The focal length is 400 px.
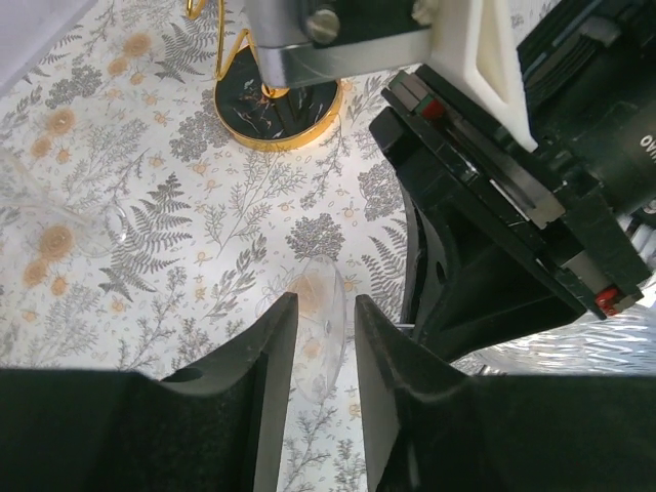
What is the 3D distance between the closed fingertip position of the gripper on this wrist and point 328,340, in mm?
260

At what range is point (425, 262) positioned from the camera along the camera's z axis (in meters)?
0.160

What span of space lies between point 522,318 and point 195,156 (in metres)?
0.424

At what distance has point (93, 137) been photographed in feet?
1.669

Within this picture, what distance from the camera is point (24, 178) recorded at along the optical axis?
0.505 m

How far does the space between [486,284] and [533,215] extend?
62 millimetres

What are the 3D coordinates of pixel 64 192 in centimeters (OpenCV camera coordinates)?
(-33.1, -7.4, 49.1)

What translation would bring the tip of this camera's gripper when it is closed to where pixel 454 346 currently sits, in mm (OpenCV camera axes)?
(59, 24, 29)

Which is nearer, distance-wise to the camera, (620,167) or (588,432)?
(588,432)

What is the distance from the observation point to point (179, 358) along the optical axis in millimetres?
413

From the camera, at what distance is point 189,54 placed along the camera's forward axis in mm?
527

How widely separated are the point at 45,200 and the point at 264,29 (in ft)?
1.770

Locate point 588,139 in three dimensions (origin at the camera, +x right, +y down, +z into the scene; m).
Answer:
(0.071, -0.031, 0.108)

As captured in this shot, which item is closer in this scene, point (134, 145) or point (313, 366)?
point (313, 366)

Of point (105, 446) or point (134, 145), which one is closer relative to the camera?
point (105, 446)

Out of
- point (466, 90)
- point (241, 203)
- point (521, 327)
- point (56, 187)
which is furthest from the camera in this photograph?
point (56, 187)

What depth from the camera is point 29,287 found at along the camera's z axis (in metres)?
0.459

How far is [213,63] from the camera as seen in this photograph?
0.518 metres

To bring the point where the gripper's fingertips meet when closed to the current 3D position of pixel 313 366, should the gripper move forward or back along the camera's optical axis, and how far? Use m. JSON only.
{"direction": "forward", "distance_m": 0.245}

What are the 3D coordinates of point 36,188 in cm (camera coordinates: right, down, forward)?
(-37.2, -8.0, 49.8)

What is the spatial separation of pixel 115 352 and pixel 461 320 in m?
0.394

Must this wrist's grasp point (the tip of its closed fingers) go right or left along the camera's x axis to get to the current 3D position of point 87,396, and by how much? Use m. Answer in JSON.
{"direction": "left", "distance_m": 0.017}

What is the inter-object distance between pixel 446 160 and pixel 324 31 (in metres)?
0.045

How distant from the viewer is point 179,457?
0.145ft

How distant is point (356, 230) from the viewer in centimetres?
42.8

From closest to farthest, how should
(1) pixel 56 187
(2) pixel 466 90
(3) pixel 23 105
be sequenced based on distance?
(2) pixel 466 90, (1) pixel 56 187, (3) pixel 23 105

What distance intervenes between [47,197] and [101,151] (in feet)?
0.286
